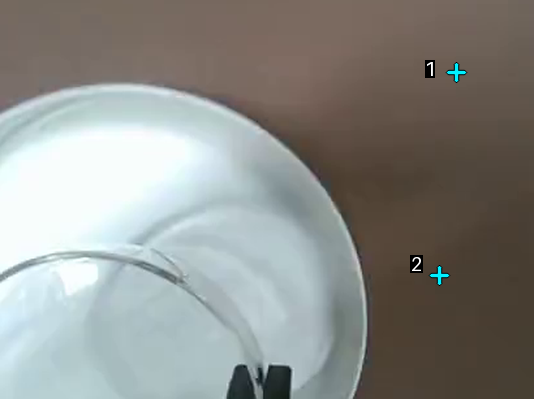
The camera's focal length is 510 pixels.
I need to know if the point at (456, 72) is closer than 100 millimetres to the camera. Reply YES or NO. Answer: NO
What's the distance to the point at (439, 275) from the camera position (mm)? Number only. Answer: 214
